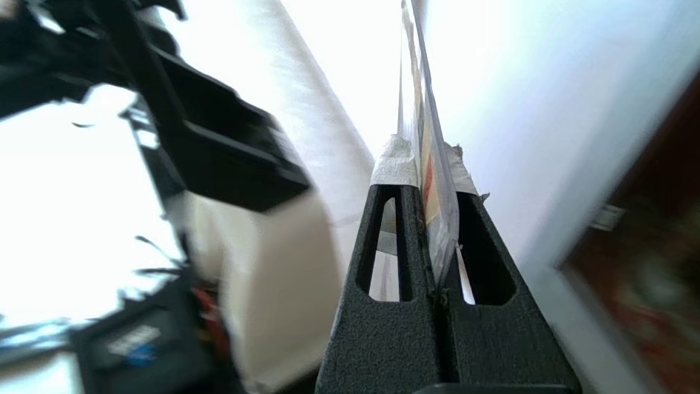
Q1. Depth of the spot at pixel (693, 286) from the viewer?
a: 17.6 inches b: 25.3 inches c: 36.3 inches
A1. a

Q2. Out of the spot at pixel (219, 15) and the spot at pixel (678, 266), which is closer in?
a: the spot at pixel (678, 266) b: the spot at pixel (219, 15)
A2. a

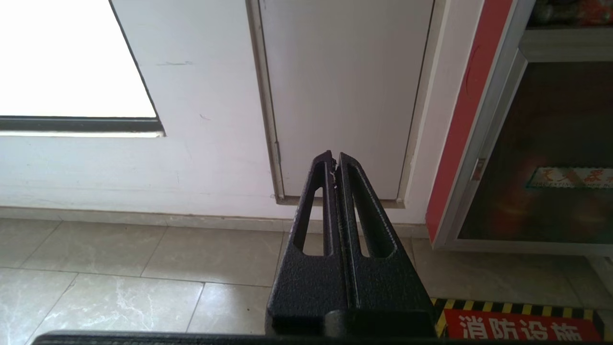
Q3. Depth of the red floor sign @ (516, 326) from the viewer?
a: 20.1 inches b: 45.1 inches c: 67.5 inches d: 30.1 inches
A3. b

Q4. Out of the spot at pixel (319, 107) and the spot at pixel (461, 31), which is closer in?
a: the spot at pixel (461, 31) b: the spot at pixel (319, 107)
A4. a

